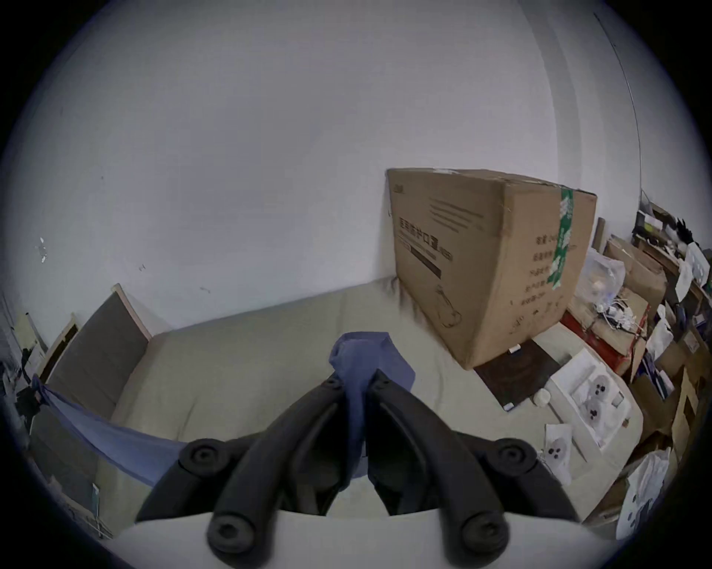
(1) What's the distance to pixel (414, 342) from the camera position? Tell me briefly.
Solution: Pixel (414, 342) has a depth from the camera of 65.2 centimeters.
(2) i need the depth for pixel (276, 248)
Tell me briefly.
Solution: The camera depth at pixel (276, 248) is 84.6 centimeters.
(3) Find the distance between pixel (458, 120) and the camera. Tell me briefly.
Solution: The z-distance from the camera to pixel (458, 120) is 69.2 centimeters.
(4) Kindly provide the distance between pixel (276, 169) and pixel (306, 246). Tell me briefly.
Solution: From pixel (276, 169) to pixel (306, 246) it is 34.5 centimeters.
